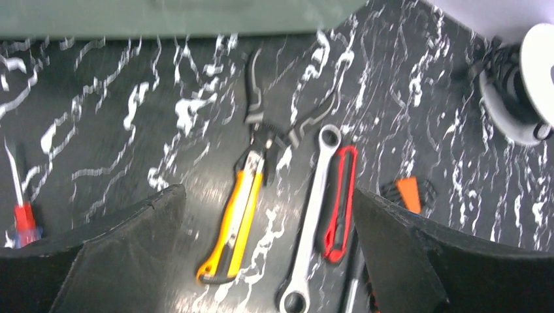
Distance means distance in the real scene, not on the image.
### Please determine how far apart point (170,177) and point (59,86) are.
About 139 millimeters, straight-line.

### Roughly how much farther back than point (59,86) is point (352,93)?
122 millimeters, approximately.

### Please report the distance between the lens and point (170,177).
The camera is 296 millimeters from point (170,177).

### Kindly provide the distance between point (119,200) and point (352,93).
Best guess: 319 millimeters.

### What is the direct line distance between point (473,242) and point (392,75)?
401 millimeters or so.

